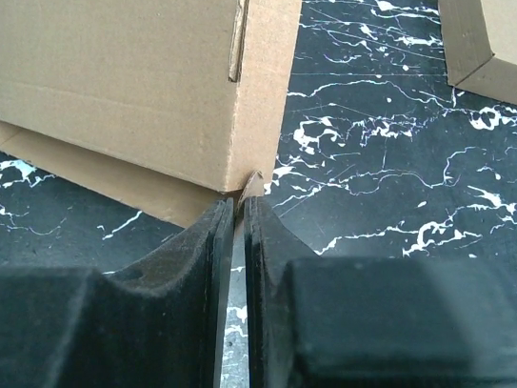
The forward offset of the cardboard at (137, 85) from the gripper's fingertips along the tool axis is 5 cm.
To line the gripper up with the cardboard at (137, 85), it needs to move 4 cm to the left.
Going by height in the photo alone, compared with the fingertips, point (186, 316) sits lower.
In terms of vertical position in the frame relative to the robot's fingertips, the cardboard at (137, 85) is further up.
